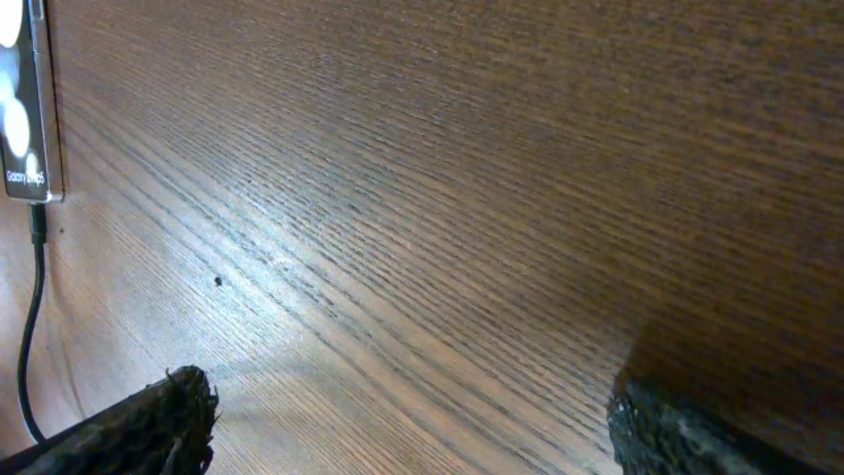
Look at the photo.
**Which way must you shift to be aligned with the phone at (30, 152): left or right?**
The phone at (30, 152)? left.

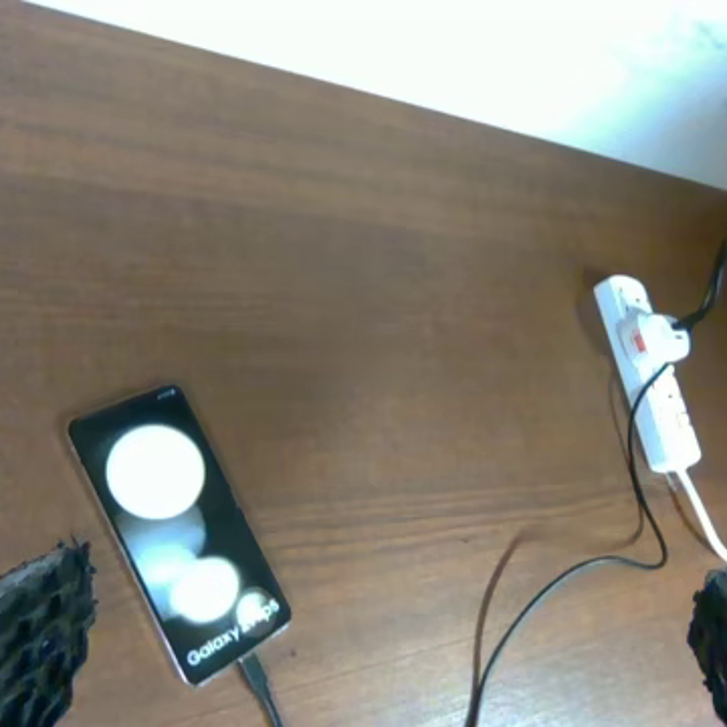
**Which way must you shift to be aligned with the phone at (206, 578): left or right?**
The phone at (206, 578)? left.

